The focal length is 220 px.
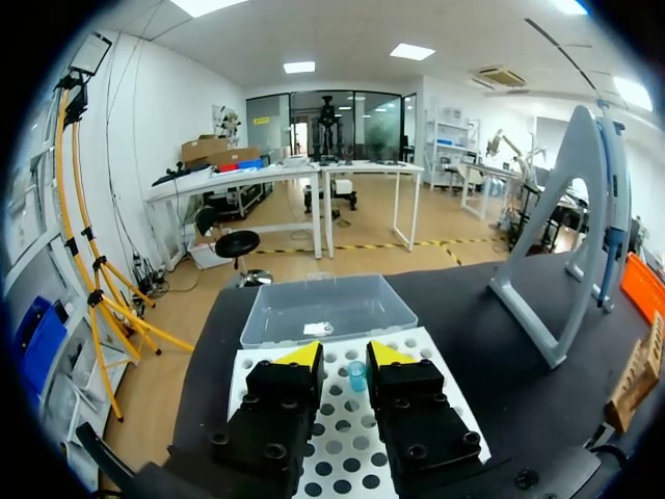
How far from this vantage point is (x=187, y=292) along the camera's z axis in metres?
1.441

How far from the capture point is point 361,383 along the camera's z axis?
0.104m

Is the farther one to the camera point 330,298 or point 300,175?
point 300,175

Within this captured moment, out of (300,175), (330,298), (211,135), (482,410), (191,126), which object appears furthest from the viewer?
(211,135)

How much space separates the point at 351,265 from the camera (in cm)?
176.7

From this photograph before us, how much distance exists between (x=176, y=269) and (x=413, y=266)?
2.214m

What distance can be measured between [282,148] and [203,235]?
4608 millimetres

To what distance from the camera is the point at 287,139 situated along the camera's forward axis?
4.790 m

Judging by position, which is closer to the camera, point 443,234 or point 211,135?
point 443,234

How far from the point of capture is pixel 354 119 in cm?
470.2

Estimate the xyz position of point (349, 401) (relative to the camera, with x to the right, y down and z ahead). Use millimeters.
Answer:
(3, 75, 100)

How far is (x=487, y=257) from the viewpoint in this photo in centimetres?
182.8

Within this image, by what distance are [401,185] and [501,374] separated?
14.760 feet

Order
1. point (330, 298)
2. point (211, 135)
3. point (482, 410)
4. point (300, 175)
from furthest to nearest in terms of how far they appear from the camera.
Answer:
point (211, 135) → point (300, 175) → point (330, 298) → point (482, 410)

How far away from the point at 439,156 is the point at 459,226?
7.246 feet

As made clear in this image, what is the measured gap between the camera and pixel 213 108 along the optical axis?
8.563 ft

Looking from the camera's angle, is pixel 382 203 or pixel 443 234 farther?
pixel 382 203

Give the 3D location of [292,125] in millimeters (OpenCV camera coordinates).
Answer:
(-1263, -3346, 4629)

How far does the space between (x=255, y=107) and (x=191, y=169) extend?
4328 mm

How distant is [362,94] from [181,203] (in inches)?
189.68

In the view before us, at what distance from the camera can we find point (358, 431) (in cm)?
8.3

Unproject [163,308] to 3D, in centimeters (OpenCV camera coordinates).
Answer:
(-139.8, 37.2, 126.5)

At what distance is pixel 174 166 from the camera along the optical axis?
1914 mm
